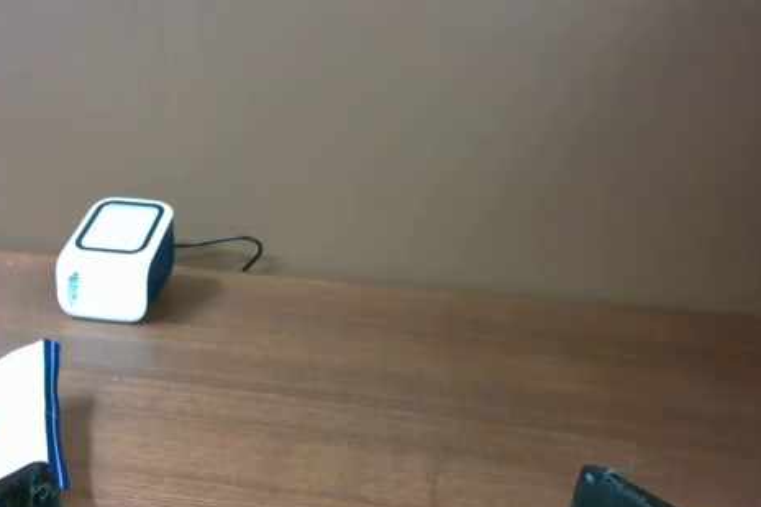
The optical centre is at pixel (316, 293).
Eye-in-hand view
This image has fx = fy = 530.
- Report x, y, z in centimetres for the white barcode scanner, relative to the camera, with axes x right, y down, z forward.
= (-18.6, -2.8, 49.2)
